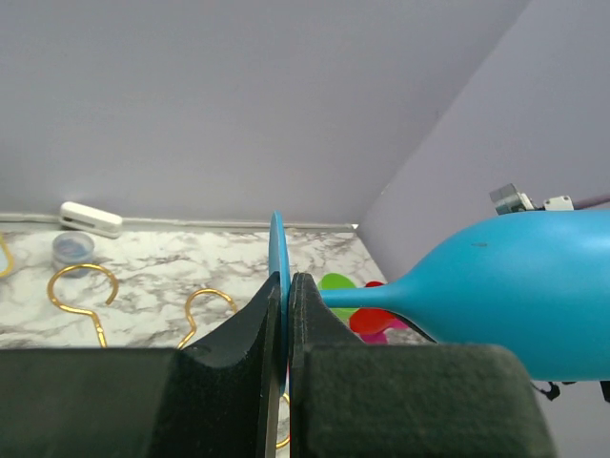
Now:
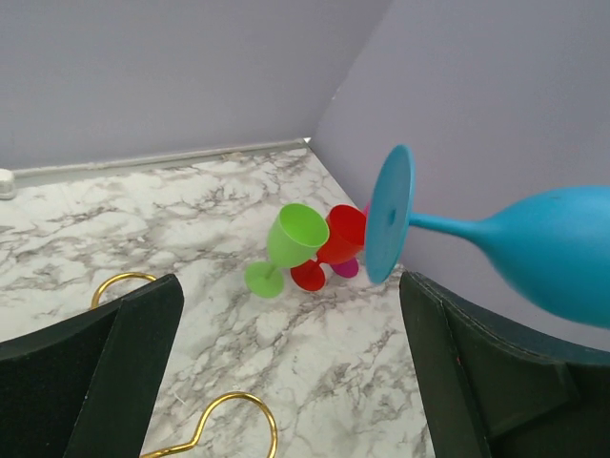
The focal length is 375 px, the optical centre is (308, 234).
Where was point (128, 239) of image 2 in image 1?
[193, 284]
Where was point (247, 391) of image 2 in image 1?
hidden
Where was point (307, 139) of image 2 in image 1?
[355, 226]
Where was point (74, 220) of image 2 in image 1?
[156, 262]
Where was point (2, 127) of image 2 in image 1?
[125, 185]
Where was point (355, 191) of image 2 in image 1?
[393, 276]
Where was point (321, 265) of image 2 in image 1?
hidden
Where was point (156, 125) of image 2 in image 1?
[232, 197]
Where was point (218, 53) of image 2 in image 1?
[291, 149]
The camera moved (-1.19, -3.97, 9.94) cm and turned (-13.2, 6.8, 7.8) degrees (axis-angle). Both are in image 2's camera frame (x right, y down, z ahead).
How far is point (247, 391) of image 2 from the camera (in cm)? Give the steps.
Match in image 1: hidden, so can't triangulate
Depth ≈ 53.9 cm
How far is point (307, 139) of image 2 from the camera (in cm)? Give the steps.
Match in image 1: (355, 226)
Lens distortion: small
Without the rotation = (355, 226) rotated by (13.2, -6.8, -7.8) degrees = (303, 135)
Disparity in x = 303 - 307 = -4 px, too small to triangulate
Depth ≈ 102.2 cm
